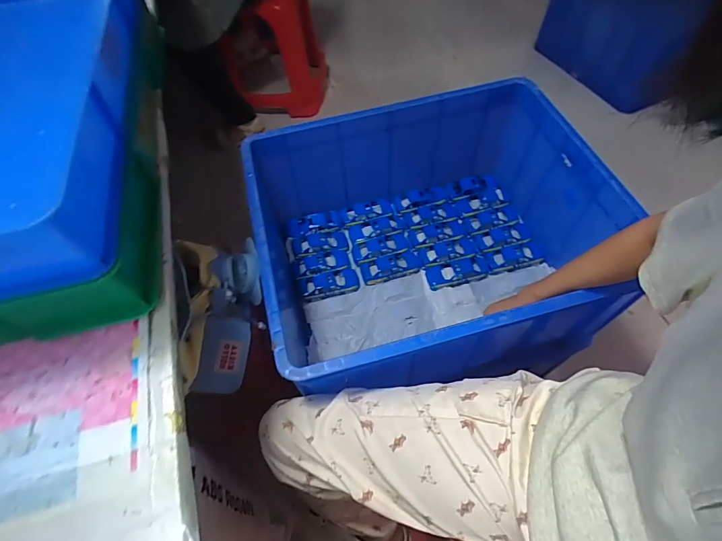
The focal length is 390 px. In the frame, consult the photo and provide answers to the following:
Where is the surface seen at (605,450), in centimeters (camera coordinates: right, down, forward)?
(21.7, 16.0, 34.8)

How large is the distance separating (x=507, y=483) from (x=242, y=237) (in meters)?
1.491

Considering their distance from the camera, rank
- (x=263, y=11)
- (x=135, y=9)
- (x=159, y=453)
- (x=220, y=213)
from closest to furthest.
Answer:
(x=159, y=453)
(x=135, y=9)
(x=263, y=11)
(x=220, y=213)

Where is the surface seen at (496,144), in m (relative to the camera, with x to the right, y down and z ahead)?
(0.315, -0.293, 0.909)

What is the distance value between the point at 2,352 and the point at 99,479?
162 mm

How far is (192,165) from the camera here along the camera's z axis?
4.856 feet

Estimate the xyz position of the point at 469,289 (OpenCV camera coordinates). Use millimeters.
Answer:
(233, 41, 838)

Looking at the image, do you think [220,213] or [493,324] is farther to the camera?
[220,213]

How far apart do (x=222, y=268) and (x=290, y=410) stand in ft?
0.797

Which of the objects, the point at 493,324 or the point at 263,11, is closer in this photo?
the point at 493,324

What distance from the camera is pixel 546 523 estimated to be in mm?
382

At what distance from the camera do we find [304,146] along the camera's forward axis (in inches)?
31.39

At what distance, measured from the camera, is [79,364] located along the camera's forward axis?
1.140ft

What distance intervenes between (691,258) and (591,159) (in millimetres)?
409

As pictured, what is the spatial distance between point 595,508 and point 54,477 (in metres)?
0.444

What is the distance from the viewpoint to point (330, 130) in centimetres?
76.7

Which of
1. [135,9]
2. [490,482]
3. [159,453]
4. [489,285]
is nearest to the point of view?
[159,453]

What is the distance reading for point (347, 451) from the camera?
51.2cm

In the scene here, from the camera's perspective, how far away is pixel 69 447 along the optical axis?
31.2cm

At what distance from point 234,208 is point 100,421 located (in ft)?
4.713

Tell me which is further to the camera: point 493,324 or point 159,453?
point 493,324

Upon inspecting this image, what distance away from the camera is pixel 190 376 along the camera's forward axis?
0.556 m

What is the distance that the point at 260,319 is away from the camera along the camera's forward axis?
2.278 feet
